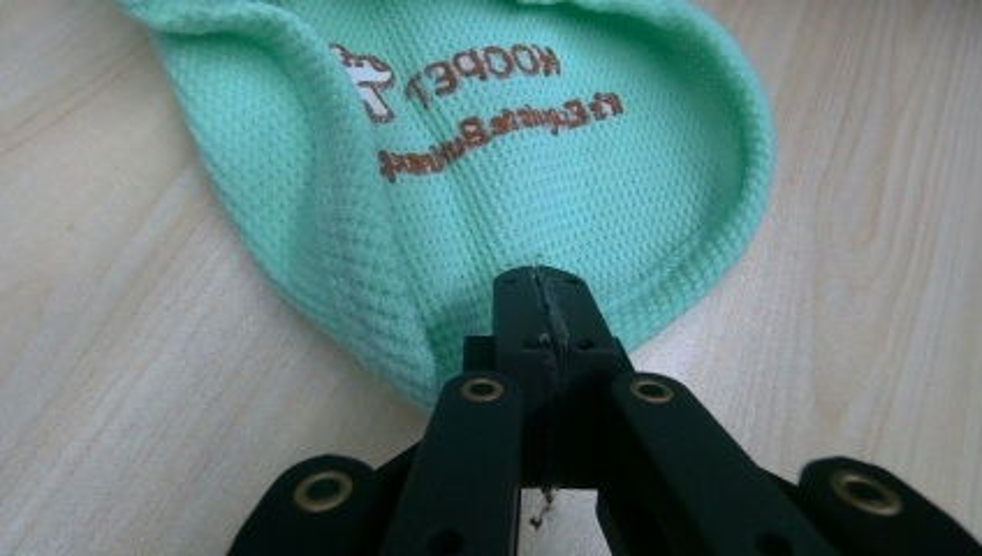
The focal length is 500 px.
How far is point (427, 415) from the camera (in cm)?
9.6
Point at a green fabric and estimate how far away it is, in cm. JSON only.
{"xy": [598, 179], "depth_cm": 11.5}
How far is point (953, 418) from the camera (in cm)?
13.0
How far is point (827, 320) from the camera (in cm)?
13.2
